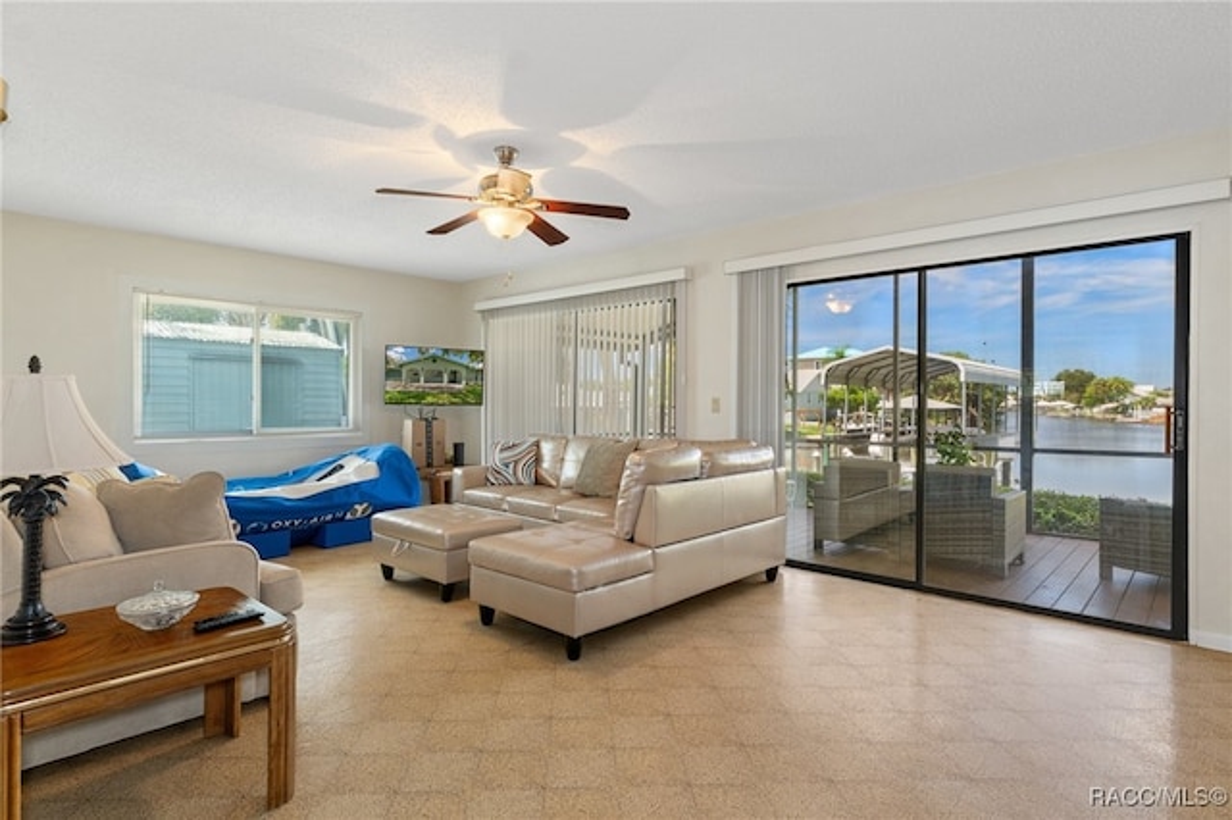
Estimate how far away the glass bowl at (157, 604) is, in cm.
176.1
